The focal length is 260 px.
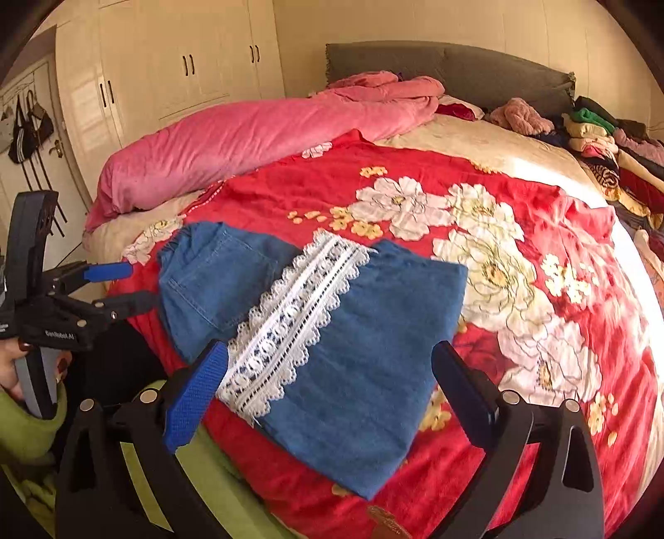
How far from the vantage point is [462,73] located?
1.250 meters

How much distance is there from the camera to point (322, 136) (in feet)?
2.052

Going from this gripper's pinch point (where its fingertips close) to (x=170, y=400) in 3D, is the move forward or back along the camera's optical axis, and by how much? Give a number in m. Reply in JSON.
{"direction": "back", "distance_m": 0.064}

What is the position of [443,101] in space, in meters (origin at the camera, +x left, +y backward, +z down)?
(-0.760, -1.300, -1.149)

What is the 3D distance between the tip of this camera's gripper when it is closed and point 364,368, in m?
0.080

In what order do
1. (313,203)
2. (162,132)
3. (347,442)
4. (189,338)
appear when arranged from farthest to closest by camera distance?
(162,132) > (313,203) > (189,338) > (347,442)

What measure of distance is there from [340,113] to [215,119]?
36.3 cm

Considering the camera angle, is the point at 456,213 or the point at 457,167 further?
the point at 457,167

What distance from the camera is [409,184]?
0.416 metres

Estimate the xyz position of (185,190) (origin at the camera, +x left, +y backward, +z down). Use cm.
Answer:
(36.4, -54.5, -20.9)

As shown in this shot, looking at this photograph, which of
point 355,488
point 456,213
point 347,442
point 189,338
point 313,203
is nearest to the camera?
point 355,488

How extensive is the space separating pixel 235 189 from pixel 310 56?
2545mm

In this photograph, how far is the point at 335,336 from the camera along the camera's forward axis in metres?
0.211

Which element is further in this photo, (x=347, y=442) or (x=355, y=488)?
(x=347, y=442)

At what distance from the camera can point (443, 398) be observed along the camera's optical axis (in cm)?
17.5

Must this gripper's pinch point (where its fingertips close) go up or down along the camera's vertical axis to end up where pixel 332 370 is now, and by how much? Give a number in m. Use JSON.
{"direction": "down", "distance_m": 0.041}

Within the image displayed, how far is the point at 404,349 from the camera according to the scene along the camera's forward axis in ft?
0.636

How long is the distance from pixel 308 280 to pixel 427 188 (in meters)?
0.298

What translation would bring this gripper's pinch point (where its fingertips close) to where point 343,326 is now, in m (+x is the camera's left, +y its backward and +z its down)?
(-0.011, -0.088, 0.010)

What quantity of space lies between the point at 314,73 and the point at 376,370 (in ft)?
9.410

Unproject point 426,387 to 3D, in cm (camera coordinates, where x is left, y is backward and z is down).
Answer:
(-7.6, -17.5, 8.9)

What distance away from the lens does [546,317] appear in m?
0.205

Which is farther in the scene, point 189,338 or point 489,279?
point 489,279

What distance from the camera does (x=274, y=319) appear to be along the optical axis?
222 mm

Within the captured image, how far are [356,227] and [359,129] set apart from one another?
0.502 metres

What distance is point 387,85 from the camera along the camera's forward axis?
1.087 metres

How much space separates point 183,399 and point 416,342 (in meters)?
0.176
